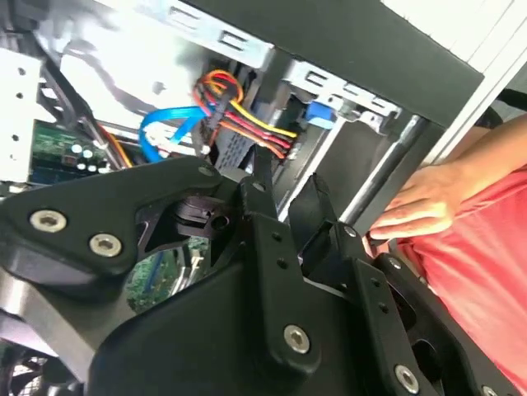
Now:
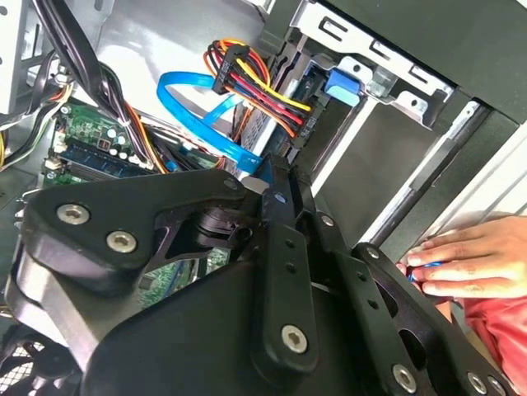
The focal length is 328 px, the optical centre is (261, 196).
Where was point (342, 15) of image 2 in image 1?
[323, 68]
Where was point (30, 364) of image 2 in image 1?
[38, 377]
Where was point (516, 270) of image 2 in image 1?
[438, 209]
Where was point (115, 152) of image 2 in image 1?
[83, 166]
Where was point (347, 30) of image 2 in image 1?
[327, 79]
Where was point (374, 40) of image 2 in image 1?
[346, 83]
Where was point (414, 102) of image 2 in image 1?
[373, 118]
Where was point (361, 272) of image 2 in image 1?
on the gripper
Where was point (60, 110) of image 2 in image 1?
hidden
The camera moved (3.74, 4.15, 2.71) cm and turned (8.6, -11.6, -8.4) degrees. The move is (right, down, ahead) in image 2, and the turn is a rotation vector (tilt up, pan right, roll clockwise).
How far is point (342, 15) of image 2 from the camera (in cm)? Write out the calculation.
Match in image 1: (323, 68)
Lens distortion: small
With the camera's turn undone = (323, 68) rotated by (-8.6, 11.6, 8.4) degrees = (406, 131)
Parallax in y = 131 − 15 = 116 px
Pixels from centre = 131 − 196 = -65 px
Depth = (focal length × move down − pixels from centre × move ahead) ÷ parallax = (328 × 4.15 − (-65) × 2.71) ÷ 116 = (1361.2 − (-176.15)) ÷ 116 = 1537.35 ÷ 116 = 13.3 cm
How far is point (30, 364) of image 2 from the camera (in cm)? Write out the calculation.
Match in image 1: (38, 377)
Lens distortion: small
With the camera's turn undone = (38, 377) rotated by (-8.6, 11.6, 8.4) degrees = (85, 390)
Parallax in x = 85 − 30 = 55 px
Pixels from centre = 85 − 261 = -176 px
Depth = (focal length × move right − pixels from centre × move ahead) ÷ parallax = (328 × 3.74 − (-176) × 2.71) ÷ 55 = (1226.72 − (-476.96)) ÷ 55 = 1703.68 ÷ 55 = 31.0 cm
